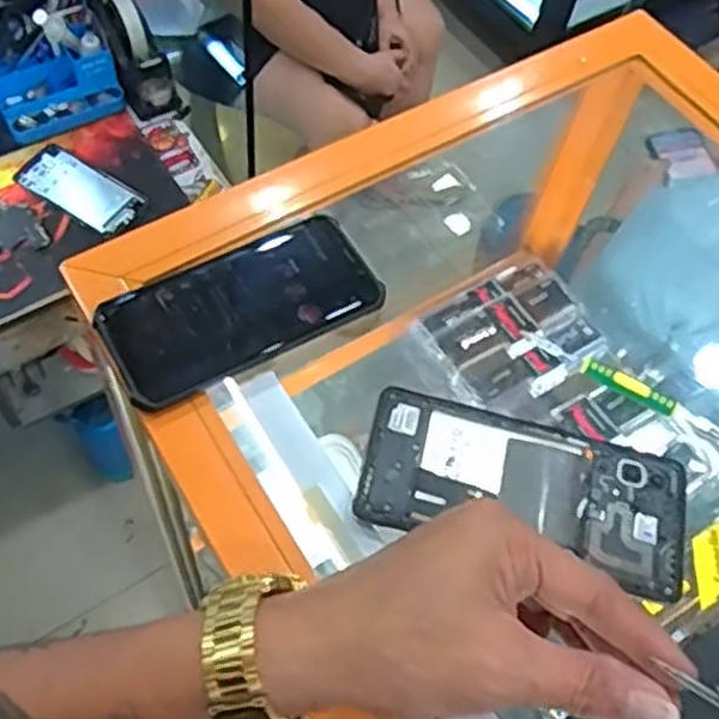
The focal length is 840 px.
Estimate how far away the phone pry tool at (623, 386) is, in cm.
44.8
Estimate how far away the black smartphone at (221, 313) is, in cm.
46.3
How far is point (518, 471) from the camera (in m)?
0.41
